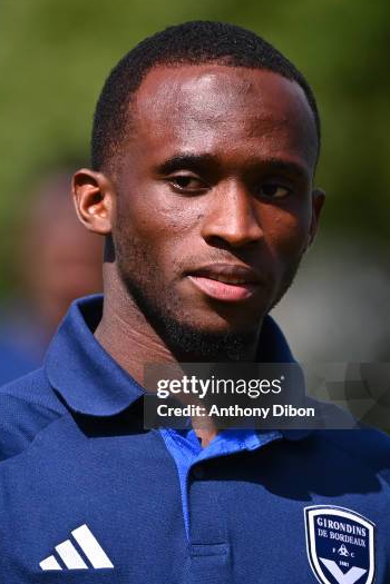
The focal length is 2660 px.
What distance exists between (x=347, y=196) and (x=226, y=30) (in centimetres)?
890

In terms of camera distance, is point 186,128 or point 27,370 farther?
point 27,370

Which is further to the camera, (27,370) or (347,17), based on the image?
(347,17)

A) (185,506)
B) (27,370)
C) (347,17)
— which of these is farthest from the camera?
(347,17)

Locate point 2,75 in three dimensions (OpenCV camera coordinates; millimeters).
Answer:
(-1065, -1204, 14754)

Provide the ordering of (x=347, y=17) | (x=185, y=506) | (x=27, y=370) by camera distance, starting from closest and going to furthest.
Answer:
(x=185, y=506) → (x=27, y=370) → (x=347, y=17)

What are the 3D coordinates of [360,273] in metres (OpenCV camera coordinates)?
(1.03, -0.12, 16.62)

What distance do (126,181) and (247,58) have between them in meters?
0.41

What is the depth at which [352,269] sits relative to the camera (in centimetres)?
1653

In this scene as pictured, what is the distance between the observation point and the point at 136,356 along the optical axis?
6.46 m

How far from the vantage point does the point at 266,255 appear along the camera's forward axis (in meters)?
6.14

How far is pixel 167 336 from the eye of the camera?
640 centimetres

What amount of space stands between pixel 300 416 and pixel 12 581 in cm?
131

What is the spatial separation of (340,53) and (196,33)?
27.8ft

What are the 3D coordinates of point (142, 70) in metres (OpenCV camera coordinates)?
(-0.13, -0.54, 6.53)

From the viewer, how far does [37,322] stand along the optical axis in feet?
36.2

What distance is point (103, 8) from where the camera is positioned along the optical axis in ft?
48.8

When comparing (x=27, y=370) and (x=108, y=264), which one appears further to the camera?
(x=27, y=370)

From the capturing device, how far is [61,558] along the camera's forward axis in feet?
18.4

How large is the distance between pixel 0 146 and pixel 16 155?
13 centimetres

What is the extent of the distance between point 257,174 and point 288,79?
0.43 m

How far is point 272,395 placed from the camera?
6.69 meters

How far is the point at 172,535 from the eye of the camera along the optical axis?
5736mm
